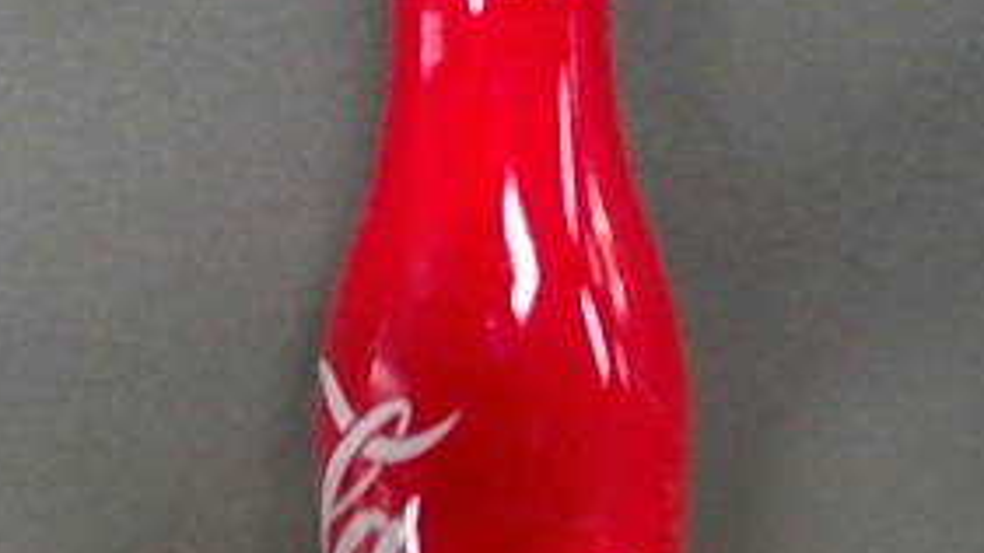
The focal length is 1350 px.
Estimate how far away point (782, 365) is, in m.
0.214
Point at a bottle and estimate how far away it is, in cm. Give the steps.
Location: (506, 390)
Opposite edges: (320, 451), (684, 451)
Size in the image = 684 - 320 = 364 px
Real size ~ 4.8 cm
Distance from the camera = focal length * real size / size in the image = 1350 * 4.8 / 364 = 17.8 cm
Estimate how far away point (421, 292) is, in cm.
16.6
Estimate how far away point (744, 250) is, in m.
0.207
